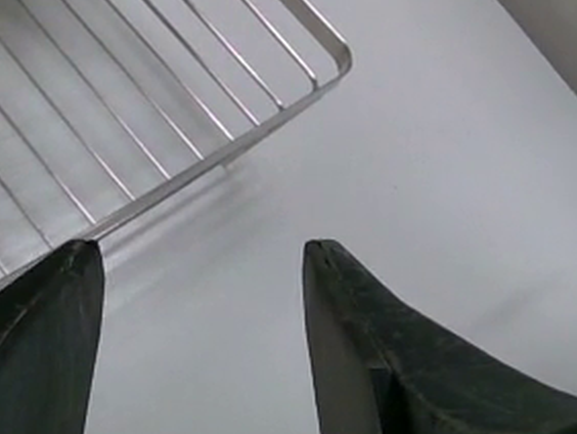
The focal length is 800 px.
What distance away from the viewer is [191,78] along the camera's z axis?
557 mm

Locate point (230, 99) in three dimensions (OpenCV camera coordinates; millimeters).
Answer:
(-42, -84, 565)

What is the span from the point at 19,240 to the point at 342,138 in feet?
0.88

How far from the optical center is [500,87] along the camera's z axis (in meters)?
0.76

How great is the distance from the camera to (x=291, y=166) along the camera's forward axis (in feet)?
1.85

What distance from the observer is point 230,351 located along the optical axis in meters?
0.46

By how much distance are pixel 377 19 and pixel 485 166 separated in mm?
163

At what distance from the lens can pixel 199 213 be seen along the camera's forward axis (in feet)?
1.64

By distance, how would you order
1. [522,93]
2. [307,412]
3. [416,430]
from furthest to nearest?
[522,93]
[307,412]
[416,430]

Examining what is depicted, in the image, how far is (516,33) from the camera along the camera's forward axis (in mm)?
830

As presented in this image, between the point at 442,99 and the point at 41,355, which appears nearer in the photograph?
the point at 41,355

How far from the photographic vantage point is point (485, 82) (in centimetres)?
74.9

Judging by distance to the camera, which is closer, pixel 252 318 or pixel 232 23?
pixel 252 318

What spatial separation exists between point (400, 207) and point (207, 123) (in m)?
0.16

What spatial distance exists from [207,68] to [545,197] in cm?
31.8

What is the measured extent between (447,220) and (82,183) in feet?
0.93

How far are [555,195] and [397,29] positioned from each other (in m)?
0.20

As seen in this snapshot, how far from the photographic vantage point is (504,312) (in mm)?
596

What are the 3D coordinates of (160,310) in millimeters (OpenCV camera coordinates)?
(-73, 52, 451)

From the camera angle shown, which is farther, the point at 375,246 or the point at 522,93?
the point at 522,93

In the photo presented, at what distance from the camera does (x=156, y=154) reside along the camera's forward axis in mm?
506

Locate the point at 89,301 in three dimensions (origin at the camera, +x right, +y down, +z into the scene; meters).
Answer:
(-0.034, 0.014, 0.136)

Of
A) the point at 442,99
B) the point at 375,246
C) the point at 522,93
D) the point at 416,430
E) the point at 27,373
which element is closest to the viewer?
the point at 416,430
